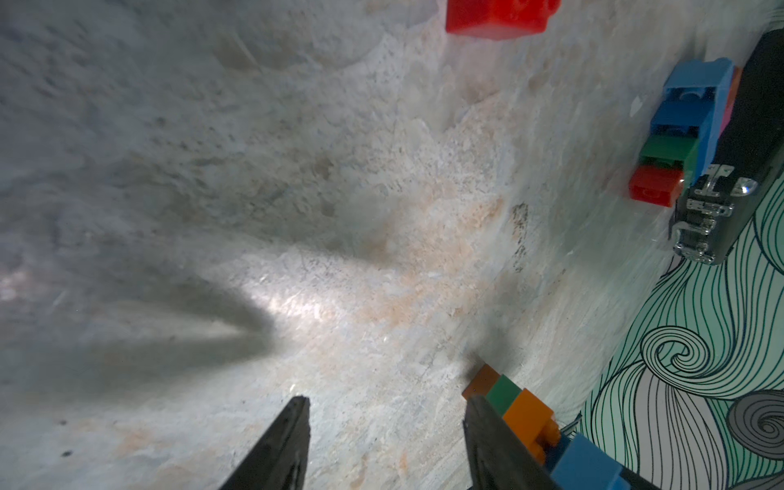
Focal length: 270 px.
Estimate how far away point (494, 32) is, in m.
0.098
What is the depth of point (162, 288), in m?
0.077
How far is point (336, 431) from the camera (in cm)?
14.6
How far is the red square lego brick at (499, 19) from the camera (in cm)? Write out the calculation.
True size ≈ 3.4 cm
Edges: (446, 19), (547, 19)
Size in pixels = 547 - 446 = 101 px
Depth = focal length * true size / size in pixels = 270 * 3.4 / 101 = 9.1 cm
